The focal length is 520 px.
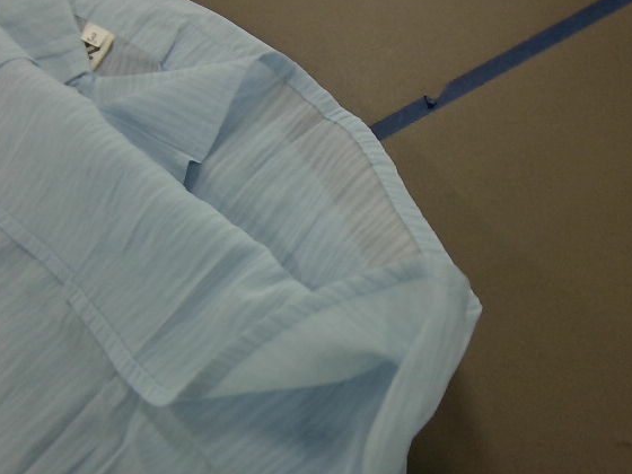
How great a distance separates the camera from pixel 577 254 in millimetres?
218

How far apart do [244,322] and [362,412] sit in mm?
57

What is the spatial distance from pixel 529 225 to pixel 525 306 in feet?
0.119

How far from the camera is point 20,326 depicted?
0.789 feet

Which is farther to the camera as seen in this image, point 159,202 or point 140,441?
point 159,202

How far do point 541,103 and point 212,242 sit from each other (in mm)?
165

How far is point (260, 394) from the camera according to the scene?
0.676ft

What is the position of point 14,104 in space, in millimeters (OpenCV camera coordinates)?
(-159, -70, 277)

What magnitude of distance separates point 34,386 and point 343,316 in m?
0.142

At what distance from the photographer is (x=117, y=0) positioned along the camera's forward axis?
1.027 feet

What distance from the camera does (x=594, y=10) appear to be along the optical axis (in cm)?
25.9

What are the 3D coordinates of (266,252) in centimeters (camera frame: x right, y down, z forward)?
(-2.1, 0.6, 22.2)

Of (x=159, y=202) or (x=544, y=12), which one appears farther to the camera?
(x=544, y=12)

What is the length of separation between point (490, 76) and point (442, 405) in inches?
6.20

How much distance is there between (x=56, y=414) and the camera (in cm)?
22.2

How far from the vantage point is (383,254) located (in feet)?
0.732

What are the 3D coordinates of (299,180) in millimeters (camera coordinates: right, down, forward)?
(-8, -27, 247)

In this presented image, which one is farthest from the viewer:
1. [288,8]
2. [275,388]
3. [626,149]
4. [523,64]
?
[288,8]

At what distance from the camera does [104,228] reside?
0.796 feet

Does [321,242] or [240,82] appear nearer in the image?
[321,242]

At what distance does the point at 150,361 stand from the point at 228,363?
0.037 m

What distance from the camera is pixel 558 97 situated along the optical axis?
245mm

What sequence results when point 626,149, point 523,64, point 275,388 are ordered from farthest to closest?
1. point 523,64
2. point 626,149
3. point 275,388
